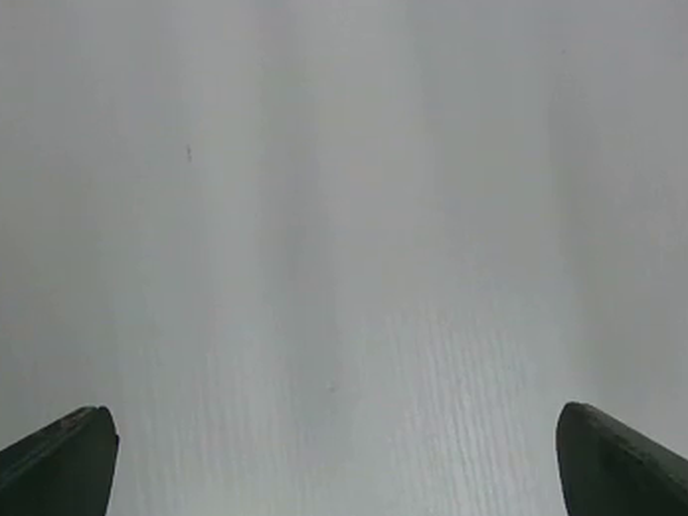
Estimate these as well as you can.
**Question:** Can you tell if the spot at [240, 479] is more than 440 mm away from the camera? Return a boolean.
**Answer:** False

**Question:** What's the as-the-crow-flies distance from the spot at [572, 32] to the spot at [184, 84], in mm? A rough figure will do. Just the number.
**Answer:** 191

**Question:** What is the distance between the camera and the spot at [117, 200], in mm? A rough figure will do. Just the number.
**Answer:** 323

**Question:** What's the camera depth reading for the spot at [184, 84], in mm? A rough figure will do. Just the number.
**Answer:** 337

**Question:** The spot at [254, 449] further away than the spot at [572, 32]? Return a boolean.
**Answer:** False

**Question:** What's the distance from my viewpoint to the spot at [441, 82], in mm? A rough figure will do. Just the number.
**Answer:** 368

**Question:** Work out how far the spot at [240, 479] is from the spot at [117, 200]. In mm, please. A rough figure will do. Just the number.
**Answer:** 127

**Question:** Find the distance between the spot at [685, 410] and the camera. In mm, please. A rough figure will do. Just the number.
**Answer:** 373

